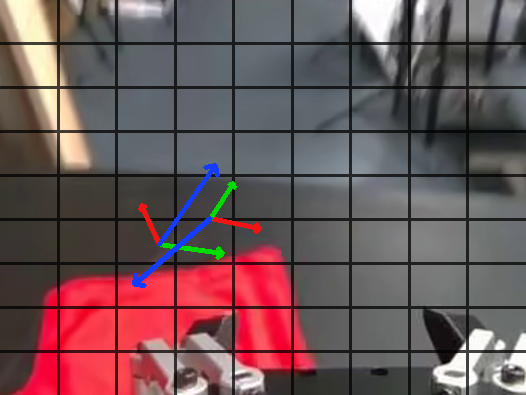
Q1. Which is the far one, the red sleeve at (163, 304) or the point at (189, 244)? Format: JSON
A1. {"answer": "point at (189, 244)"}

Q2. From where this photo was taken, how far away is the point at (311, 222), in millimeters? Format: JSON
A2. {"answer_mm": 379}

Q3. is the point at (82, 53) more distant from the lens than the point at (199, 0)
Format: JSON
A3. {"answer": false}

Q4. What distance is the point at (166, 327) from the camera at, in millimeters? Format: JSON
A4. {"answer_mm": 301}

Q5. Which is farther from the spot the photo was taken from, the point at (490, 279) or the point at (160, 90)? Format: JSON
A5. {"answer": "point at (160, 90)"}

